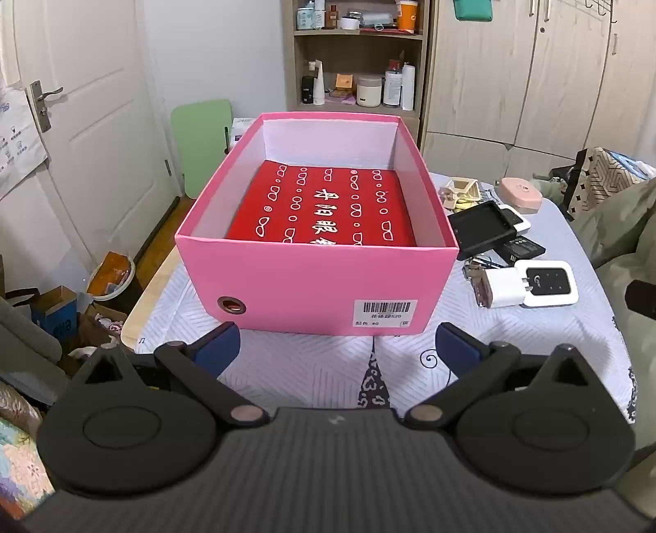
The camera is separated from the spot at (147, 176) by 139.0 cm.
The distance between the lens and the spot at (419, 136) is 108.2 cm.
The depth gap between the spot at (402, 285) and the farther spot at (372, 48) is 86.9 cm.
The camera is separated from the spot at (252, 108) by 138.9 cm.
